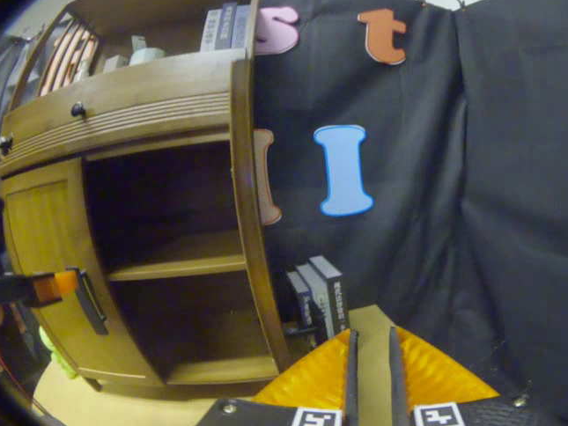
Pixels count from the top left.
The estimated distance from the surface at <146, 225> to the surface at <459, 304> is 1137 mm.
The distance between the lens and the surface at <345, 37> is 800 mm.
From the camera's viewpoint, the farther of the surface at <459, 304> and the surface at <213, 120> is the surface at <459, 304>.
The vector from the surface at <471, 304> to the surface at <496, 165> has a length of 592 mm.
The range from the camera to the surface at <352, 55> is 806 mm.
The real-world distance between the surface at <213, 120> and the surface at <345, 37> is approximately 727 mm.
